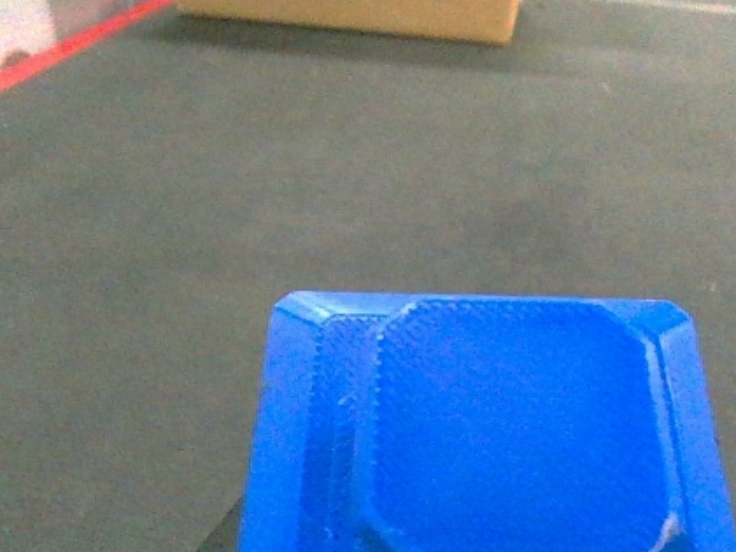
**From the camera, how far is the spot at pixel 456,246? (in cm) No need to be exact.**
Its depth is about 50 cm.

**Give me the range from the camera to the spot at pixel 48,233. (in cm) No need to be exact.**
Depth: 51 cm.

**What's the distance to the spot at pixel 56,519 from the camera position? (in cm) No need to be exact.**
I'd say 30 cm.

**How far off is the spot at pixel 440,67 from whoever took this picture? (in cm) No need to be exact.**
The spot at pixel 440,67 sits about 86 cm away.

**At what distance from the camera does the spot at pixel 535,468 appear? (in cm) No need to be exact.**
It's about 6 cm away.

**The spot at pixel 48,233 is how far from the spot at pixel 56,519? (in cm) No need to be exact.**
Around 27 cm.

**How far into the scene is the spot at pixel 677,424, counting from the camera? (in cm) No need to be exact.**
Approximately 6 cm.

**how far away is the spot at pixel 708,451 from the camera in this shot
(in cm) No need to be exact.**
It's 6 cm away.

